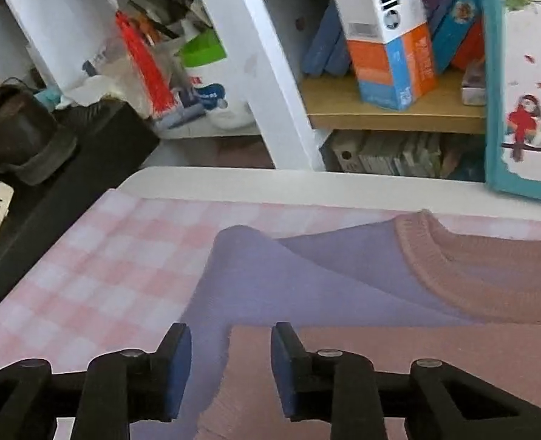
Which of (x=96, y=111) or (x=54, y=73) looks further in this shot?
(x=54, y=73)

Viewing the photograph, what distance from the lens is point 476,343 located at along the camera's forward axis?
197 mm

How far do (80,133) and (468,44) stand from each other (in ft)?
1.41

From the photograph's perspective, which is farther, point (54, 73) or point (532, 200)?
point (54, 73)

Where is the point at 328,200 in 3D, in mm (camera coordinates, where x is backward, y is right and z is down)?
(-351, 45, -15)

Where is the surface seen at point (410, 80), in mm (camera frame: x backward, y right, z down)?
(-327, 109, -106)

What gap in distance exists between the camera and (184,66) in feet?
1.53

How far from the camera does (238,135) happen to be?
51.9 cm

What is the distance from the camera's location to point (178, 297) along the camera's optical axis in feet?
1.06

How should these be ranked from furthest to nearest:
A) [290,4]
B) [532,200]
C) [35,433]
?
[290,4] → [532,200] → [35,433]

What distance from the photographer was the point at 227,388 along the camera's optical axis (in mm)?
215

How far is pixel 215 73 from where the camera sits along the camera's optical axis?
451 mm

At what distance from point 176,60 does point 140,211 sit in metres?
0.18

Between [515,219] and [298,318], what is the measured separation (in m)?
0.16

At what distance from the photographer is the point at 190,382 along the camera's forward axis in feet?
0.76

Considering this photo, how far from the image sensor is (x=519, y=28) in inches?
9.26

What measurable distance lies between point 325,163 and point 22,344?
1.024 ft

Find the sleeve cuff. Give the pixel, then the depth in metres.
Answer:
(242, 416), 0.201 metres
